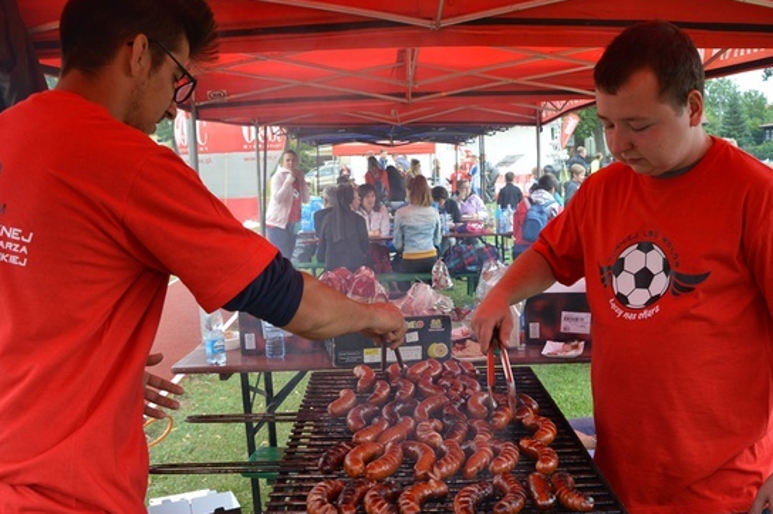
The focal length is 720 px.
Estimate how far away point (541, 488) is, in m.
2.23
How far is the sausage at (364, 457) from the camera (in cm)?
253.1
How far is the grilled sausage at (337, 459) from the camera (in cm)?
258.4
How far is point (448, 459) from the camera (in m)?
2.50
